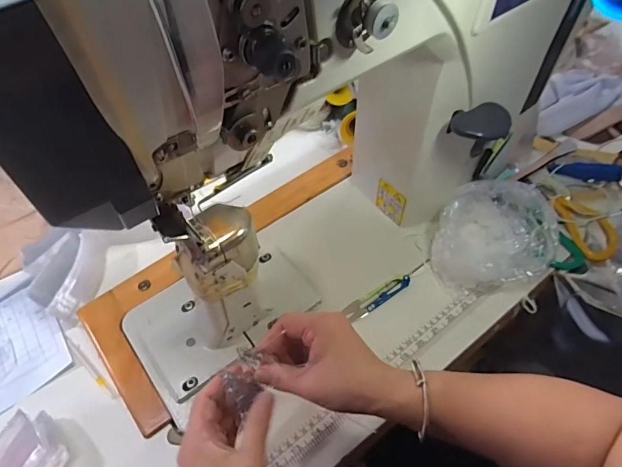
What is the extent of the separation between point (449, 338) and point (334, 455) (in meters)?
0.185

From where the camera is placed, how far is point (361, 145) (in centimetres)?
58.8

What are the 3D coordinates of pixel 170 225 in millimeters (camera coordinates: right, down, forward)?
(-113, -6, 357)

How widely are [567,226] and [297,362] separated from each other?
0.429m

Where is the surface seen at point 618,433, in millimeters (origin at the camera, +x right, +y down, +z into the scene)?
(228, 148, 328)

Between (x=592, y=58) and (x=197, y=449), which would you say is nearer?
(x=197, y=449)

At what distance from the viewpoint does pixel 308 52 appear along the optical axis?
0.280 meters

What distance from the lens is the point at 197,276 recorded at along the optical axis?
0.402 meters

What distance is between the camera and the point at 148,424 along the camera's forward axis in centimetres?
47.0

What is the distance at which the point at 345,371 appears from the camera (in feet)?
1.161

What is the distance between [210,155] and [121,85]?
9.2 cm

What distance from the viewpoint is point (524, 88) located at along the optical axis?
511 millimetres

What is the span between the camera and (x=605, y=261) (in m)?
0.546

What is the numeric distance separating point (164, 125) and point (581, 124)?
27.46 inches

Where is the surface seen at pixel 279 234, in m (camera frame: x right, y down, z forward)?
(-0.042, 0.002, 0.592)

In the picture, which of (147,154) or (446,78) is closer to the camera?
(147,154)

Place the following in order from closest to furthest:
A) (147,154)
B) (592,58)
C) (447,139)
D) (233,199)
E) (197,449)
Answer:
(147,154), (197,449), (447,139), (233,199), (592,58)

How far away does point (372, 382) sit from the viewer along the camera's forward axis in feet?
1.161

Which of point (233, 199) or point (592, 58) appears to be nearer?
point (233, 199)

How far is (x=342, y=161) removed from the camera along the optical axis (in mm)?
691

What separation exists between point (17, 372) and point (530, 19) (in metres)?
0.674

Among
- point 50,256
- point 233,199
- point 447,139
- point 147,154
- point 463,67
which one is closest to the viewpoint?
point 147,154

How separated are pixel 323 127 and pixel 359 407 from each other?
0.552 m
